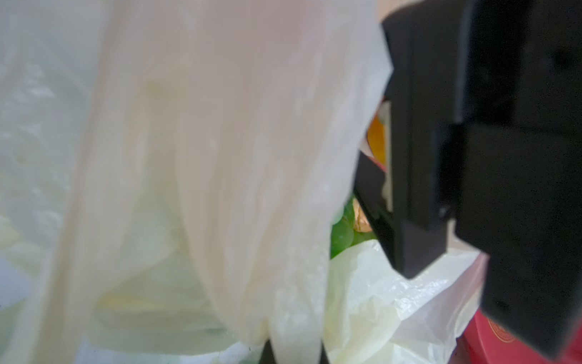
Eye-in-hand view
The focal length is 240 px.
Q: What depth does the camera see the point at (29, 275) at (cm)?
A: Approximately 11.4 cm
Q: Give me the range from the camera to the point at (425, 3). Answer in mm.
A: Approximately 43 mm
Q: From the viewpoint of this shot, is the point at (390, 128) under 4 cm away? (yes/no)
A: No
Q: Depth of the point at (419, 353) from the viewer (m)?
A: Approximately 0.143 m
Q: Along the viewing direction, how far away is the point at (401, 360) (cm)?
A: Approximately 14.0 cm
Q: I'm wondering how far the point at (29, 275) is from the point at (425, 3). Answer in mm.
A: Approximately 176 mm
